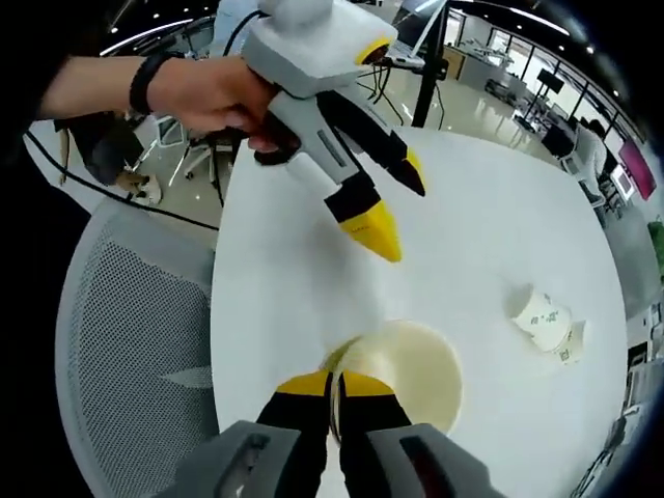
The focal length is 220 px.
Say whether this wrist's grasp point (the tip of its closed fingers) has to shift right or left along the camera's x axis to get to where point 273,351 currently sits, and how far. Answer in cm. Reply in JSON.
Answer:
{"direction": "left", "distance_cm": 7.3}

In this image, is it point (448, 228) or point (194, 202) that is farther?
point (194, 202)

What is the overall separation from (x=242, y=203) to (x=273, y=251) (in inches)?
3.86

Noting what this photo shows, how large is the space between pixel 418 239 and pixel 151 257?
0.322 metres

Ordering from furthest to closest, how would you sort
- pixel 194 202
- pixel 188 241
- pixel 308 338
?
pixel 194 202, pixel 188 241, pixel 308 338

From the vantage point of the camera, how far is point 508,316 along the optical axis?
0.708ft

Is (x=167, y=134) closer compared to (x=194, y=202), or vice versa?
(x=167, y=134)

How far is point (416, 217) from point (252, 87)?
246 mm

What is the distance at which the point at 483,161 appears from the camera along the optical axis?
340 millimetres

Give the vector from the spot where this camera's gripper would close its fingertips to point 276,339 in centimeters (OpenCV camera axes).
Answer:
(-7.0, 2.1, 8.4)

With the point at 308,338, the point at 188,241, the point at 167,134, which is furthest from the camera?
the point at 167,134

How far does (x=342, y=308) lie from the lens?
226mm

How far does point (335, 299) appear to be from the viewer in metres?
0.230

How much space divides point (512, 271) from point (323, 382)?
31.1 cm

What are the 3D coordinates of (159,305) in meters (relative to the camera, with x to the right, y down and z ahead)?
(-0.196, 0.044, 0.186)

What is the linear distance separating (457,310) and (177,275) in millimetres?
335

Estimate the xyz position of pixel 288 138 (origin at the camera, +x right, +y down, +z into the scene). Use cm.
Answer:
(-2.6, -7.5, 11.0)

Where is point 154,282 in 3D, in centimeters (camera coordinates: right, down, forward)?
(-20.0, 1.8, 18.3)

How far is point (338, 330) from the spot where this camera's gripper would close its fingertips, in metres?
0.089

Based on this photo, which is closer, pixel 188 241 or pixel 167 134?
pixel 188 241

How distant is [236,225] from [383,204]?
0.696ft

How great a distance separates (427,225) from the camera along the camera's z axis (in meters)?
0.268

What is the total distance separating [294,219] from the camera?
27.1 centimetres

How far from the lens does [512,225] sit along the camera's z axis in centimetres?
27.5

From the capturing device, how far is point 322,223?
10.53 inches

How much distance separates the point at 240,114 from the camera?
114 mm

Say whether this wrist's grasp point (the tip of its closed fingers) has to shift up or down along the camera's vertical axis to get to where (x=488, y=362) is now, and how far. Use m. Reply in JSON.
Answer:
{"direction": "down", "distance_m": 0.061}
